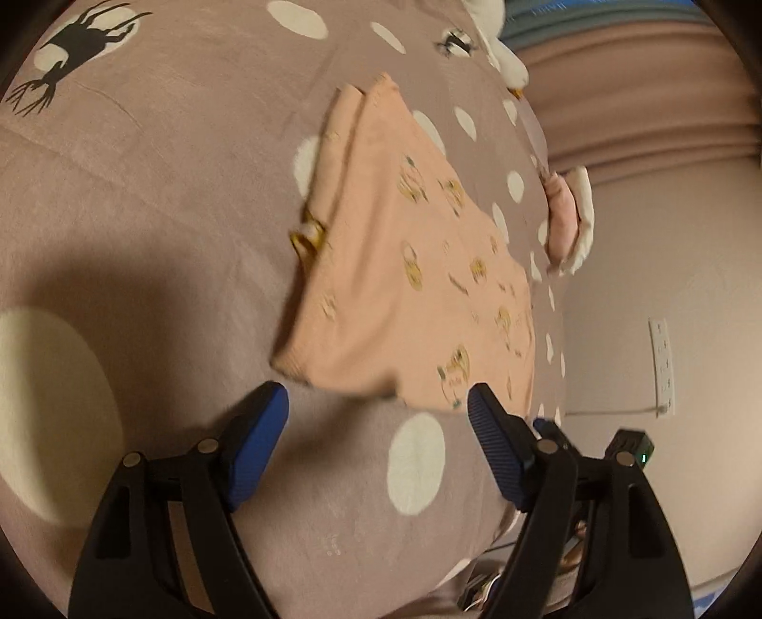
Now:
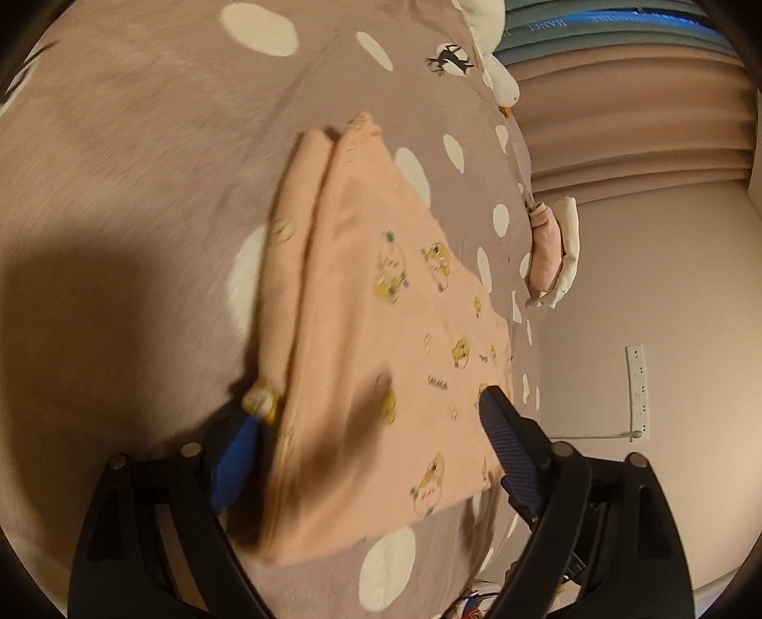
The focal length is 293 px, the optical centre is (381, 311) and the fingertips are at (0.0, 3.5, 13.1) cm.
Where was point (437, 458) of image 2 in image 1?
[462, 348]
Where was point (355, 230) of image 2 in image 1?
[382, 144]
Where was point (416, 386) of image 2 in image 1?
[437, 274]
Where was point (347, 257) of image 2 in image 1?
[377, 158]
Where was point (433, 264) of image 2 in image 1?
[449, 194]
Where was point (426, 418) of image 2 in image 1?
[449, 305]
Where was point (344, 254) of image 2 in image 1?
[374, 156]
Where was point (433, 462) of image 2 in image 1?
[458, 349]
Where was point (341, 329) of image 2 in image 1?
[373, 198]
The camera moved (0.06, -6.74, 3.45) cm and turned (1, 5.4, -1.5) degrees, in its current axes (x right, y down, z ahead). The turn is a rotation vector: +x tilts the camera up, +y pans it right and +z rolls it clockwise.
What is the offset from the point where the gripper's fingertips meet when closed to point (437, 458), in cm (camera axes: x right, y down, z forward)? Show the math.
Same point in image 1: (462, 348)
Lens distortion: too large to triangulate
Depth by eye ≈ 18.6 cm
Right of the camera ≈ 4.0 cm
Down from the camera ≈ 10.5 cm
Offset = (right, down, depth) − fingertips = (4.0, 10.5, 18.6) − (0.0, 3.5, 13.1) = (4.0, 7.0, 5.5) cm
Between the fingers? no
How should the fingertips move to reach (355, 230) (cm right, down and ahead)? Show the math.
Same point in image 1: (382, 144)
Lens distortion: too large to triangulate
Depth by eye ≈ 14.6 cm
Right of the camera = (x − centre x) × depth / focal length = (355 − 381) × 14.6 / 293 = -1.3 cm
Down from the camera = (y − centre y) × depth / focal length = (230 − 311) × 14.6 / 293 = -4.0 cm
Offset = (right, down, depth) − fingertips = (-1.3, -4.0, 14.6) − (0.0, 3.5, 13.1) = (-1.3, -7.5, 1.5) cm
Between the fingers? no
